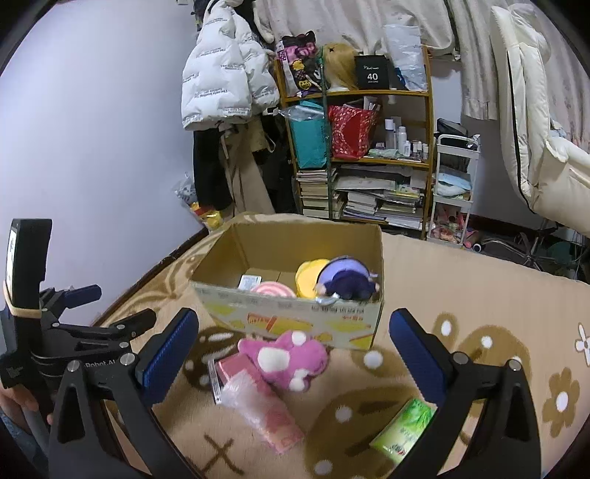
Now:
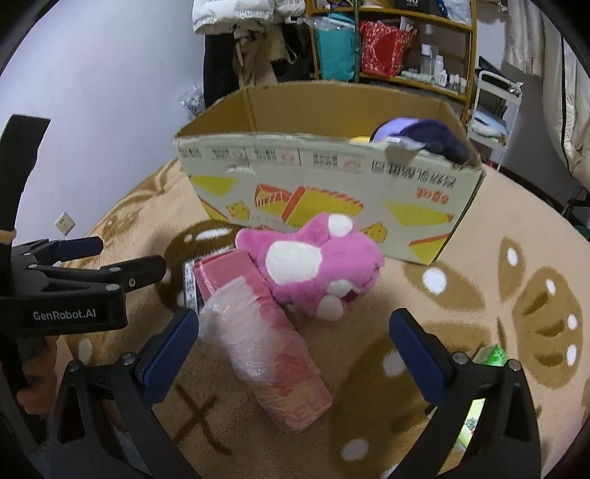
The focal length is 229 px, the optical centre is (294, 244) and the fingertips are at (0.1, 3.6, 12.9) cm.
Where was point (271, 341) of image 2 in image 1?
[264, 404]
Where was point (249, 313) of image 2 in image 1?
[250, 389]
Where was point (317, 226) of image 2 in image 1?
[285, 339]
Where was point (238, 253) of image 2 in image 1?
[241, 355]
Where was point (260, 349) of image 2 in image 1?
[257, 408]
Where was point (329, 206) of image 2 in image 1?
[292, 325]
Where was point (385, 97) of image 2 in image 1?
[335, 230]
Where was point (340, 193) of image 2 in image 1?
[298, 319]
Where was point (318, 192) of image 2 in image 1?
[284, 319]
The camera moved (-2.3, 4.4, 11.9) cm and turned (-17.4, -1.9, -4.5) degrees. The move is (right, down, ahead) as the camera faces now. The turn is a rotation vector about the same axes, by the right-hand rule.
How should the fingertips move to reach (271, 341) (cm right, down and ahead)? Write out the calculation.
Match in image 1: (264, 404)
Lens distortion: too large to triangulate
Estimated depth: about 13.0 cm
Right of the camera: about -1.4 cm
Down from the camera: about 5.9 cm
From the fingertips = (right, down, depth) - fingertips = (-1.4, 5.9, 13.0) - (0.1, 3.6, 12.9) = (-1.5, 2.3, 0.1) cm
Between the fingers? no
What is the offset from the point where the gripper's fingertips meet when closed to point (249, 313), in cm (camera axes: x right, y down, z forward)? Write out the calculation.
Match in image 1: (250, 389)
Lens distortion: too large to triangulate
Estimated depth: about 13.8 cm
Right of the camera: about -2.8 cm
Down from the camera: about 4.4 cm
From the fingertips = (right, down, depth) - fingertips = (-2.8, 4.4, 13.8) - (0.1, 3.6, 12.9) = (-2.9, 0.8, 0.9) cm
Between the fingers? maybe
